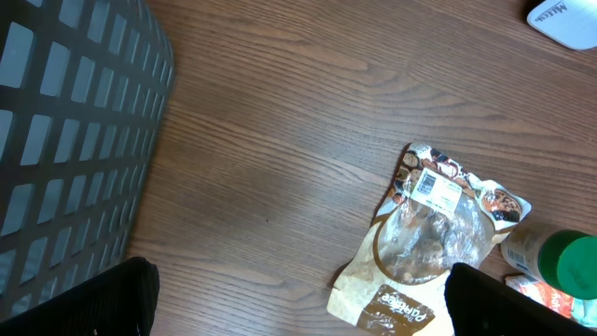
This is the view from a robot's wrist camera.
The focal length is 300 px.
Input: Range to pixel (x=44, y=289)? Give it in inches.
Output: 7.9 inches.
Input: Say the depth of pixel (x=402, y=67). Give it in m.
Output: 0.368 meters.
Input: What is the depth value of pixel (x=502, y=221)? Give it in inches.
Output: 13.7 inches.
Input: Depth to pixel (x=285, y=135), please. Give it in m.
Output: 0.366 meters.
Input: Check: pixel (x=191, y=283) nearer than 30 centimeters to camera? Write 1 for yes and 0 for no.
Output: 0
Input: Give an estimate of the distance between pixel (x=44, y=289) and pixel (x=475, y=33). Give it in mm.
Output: 489 millimeters.
